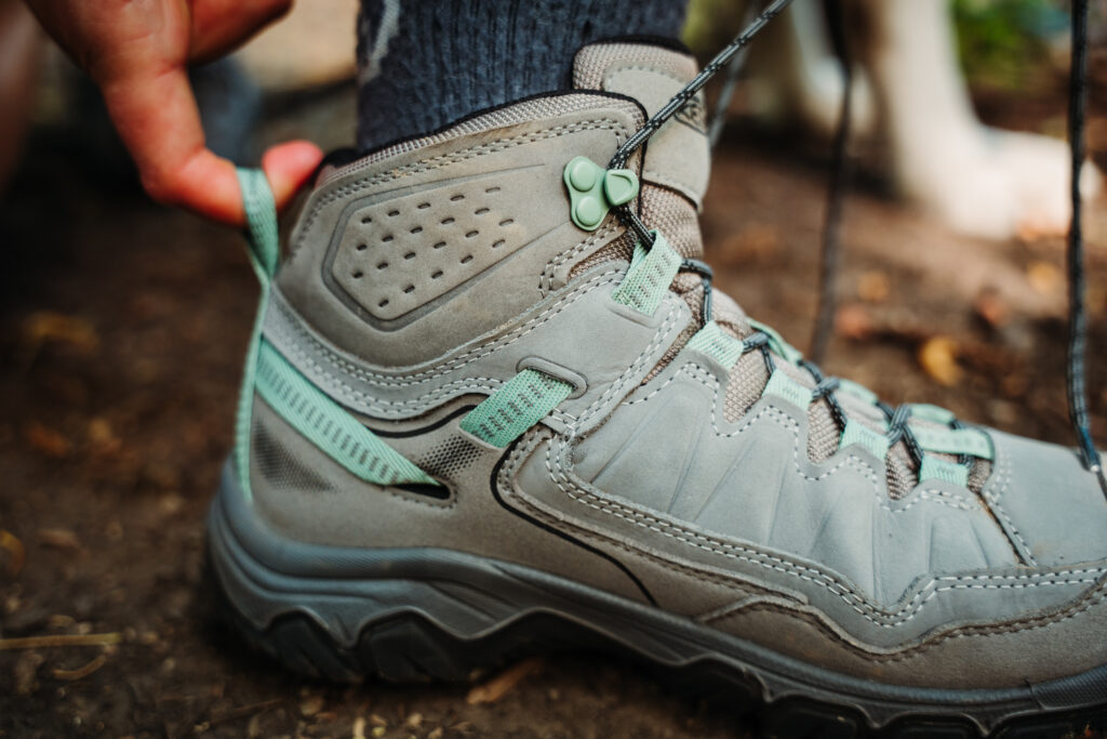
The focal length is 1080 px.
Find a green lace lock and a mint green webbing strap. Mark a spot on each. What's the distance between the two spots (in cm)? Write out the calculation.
Green lace lock: pixel (596, 190), depth ≈ 31.4 cm
Mint green webbing strap: pixel (264, 271), depth ≈ 36.0 cm
Offset across the image ≈ 11.1 cm
Depth offset = 36.0 - 31.4 = 4.6 cm
Total distance = √(offset across the image² + depth offset²) = √(11.1² + 4.6²) = 12.0 cm
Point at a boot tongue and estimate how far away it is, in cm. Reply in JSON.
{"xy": [670, 143], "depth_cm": 32.7}
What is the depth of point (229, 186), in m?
0.344
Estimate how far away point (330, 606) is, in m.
0.347
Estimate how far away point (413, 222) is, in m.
0.317
